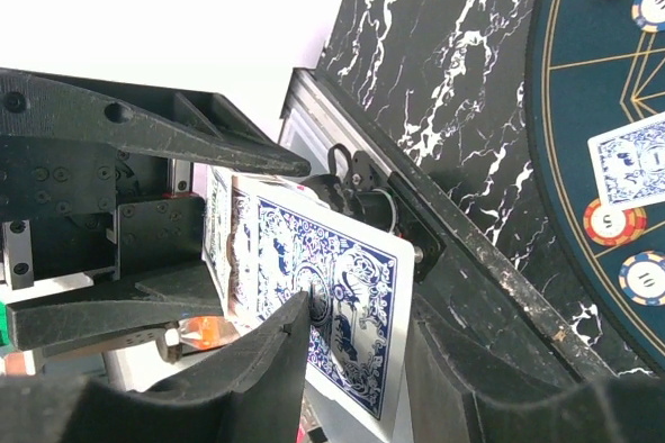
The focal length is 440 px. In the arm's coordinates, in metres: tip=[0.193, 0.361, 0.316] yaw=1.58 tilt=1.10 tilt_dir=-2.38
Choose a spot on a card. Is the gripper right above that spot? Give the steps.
Card: at (661, 157)
Spot straight below the gripper: (356, 302)
Gap right in the image: about -0.014 m, ignoring height (the point only appears right of the landing spot because of the viewpoint)
Gap up in the image: about 0.056 m
Image right, in the arm's axes = (cos(yaw), sin(yaw)) = (cos(1.58), sin(1.58)) = (-0.009, 1.000)
Image up, in the arm's axes = (-sin(yaw), cos(yaw)) = (-1.000, -0.009)
Move = gap right * image right + gap up * image up = -0.014 * (-0.009, 1.000) + 0.056 * (-1.000, -0.009) = (-0.056, -0.015) m
Goal = tip + move = (0.193, 0.361) + (-0.056, -0.015) = (0.137, 0.346) m
Distance to move = sqrt((-0.056)^2 + (-0.015)^2) = 0.058 m
Lined up (within 0.02 m)? 0.058 >= 0.02, so no
